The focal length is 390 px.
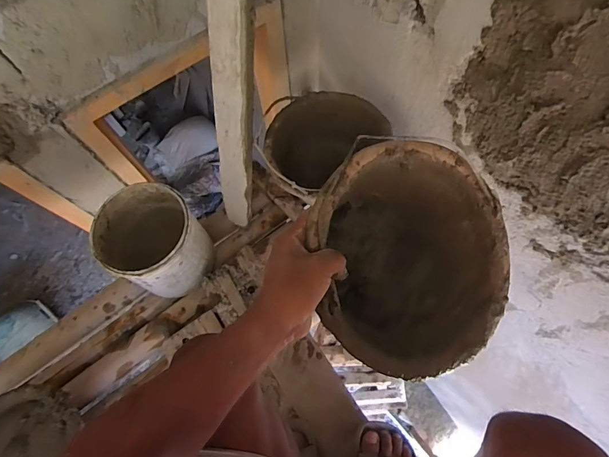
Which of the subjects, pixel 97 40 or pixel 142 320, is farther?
pixel 142 320

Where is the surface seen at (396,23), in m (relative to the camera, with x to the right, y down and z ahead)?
(0.166, -0.372, 0.715)

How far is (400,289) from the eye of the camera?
22.20 inches

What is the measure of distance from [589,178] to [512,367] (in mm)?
831

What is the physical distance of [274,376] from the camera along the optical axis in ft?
2.397

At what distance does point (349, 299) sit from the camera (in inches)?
21.62

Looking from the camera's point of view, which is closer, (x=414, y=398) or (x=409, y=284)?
(x=409, y=284)

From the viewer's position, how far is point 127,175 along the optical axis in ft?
3.242

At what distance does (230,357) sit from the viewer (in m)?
0.321

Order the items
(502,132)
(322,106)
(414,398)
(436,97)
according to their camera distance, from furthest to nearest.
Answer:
(414,398) > (322,106) > (436,97) > (502,132)

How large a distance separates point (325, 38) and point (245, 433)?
94.8 centimetres

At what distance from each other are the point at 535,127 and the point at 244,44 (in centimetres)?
44.8

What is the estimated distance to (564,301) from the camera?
30.72 inches

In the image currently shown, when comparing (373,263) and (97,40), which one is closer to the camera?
(373,263)

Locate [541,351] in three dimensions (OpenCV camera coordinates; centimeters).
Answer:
(57.7, 30.1, 96.6)

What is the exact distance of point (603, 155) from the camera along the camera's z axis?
1.750ft

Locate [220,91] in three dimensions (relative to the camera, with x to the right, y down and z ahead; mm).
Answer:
(-138, -222, 638)

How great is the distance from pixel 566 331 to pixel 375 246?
564 millimetres

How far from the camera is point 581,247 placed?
2.157 ft

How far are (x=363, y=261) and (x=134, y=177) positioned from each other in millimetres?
716

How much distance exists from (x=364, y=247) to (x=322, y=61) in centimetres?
72.5

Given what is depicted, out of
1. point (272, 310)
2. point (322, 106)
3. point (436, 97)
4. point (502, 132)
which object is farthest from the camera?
point (322, 106)

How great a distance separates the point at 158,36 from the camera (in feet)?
2.462
